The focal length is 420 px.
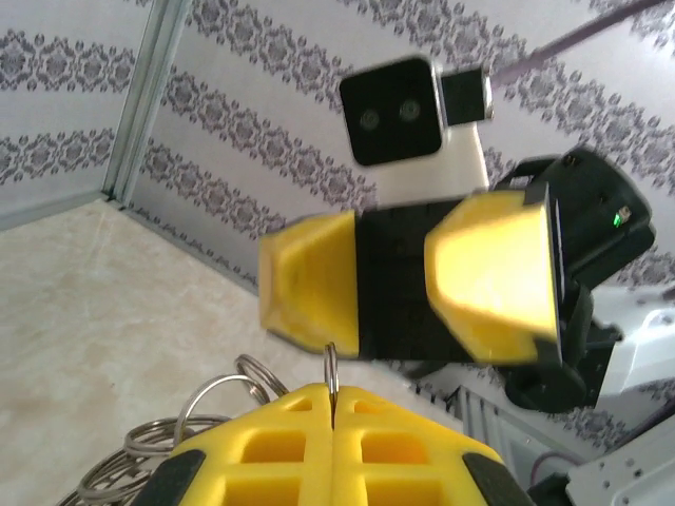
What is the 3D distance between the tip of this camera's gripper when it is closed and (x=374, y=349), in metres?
0.08

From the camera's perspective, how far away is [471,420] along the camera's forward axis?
689 millimetres

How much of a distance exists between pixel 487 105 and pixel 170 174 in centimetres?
68.4

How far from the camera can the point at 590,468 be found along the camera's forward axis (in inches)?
16.05

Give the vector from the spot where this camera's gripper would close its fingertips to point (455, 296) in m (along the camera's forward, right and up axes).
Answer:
(0.000, 0.027, 0.025)

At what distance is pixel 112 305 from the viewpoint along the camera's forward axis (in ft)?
1.72

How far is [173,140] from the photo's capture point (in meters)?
0.72

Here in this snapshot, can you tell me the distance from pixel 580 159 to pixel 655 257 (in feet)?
1.71

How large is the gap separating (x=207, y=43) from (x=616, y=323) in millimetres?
660

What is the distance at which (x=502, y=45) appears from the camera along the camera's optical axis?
0.56m

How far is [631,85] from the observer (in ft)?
1.76

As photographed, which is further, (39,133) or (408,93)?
(39,133)

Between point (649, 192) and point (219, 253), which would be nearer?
point (649, 192)

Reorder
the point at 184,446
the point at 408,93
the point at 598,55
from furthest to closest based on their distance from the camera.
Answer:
the point at 598,55 > the point at 408,93 > the point at 184,446

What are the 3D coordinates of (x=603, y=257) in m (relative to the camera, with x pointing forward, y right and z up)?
(0.225, 0.150, -0.001)

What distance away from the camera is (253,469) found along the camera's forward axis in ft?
0.20

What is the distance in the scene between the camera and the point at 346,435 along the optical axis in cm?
6.9

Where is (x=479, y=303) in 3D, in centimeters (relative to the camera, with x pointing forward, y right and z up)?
(9.6, 3.4, -1.1)

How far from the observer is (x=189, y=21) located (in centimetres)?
64.5

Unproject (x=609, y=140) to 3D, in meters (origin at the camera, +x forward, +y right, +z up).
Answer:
(0.564, 0.383, 0.159)

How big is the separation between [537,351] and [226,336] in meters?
0.51

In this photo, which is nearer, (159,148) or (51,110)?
(51,110)

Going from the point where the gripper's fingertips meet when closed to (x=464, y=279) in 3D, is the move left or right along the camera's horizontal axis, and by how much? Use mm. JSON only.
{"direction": "right", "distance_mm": 30}

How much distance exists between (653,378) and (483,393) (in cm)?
51.0

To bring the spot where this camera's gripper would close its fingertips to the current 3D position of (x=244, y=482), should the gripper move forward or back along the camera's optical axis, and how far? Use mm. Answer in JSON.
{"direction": "back", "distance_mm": 34}

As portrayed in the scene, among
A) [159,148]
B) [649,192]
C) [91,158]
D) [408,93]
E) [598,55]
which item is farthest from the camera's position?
[159,148]

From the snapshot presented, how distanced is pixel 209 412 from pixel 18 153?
1.413ft
